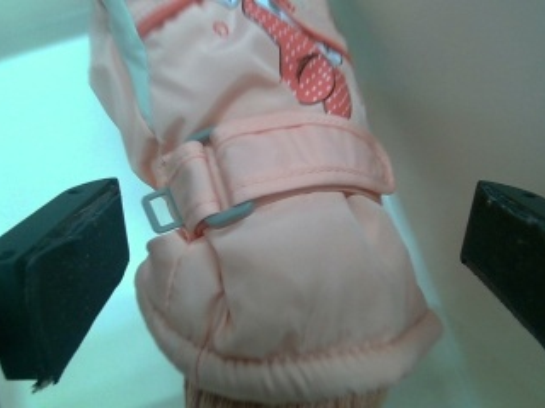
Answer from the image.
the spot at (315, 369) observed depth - 7.8 centimetres.
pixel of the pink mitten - (285, 255)
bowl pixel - Not found.
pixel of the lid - No lid in this image.
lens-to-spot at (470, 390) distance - 17.3 centimetres.
